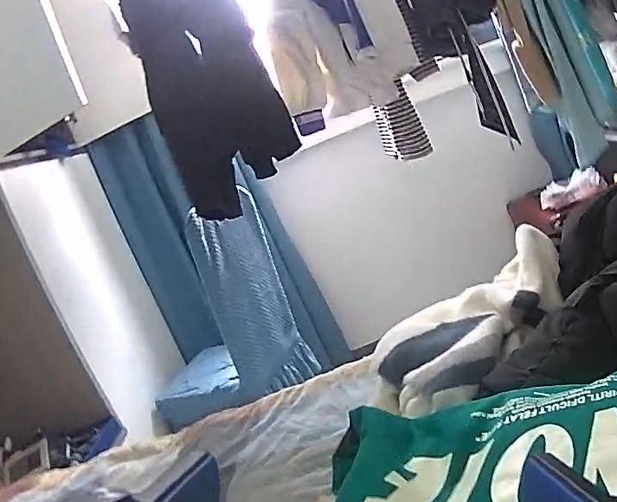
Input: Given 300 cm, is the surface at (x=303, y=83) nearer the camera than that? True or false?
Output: true
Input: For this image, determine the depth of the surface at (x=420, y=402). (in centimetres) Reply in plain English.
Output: The distance between the lens and the surface at (x=420, y=402) is 73.9 cm.
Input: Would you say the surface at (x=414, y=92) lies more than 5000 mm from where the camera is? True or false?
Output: false
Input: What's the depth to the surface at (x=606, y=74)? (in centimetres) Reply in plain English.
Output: The camera is separated from the surface at (x=606, y=74) by 155.0 cm.
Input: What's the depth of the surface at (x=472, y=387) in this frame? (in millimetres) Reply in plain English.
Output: The range from the camera to the surface at (x=472, y=387) is 722 mm.
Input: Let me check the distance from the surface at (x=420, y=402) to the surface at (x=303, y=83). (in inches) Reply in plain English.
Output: The surface at (x=420, y=402) and the surface at (x=303, y=83) sit about 51.2 in from each other.
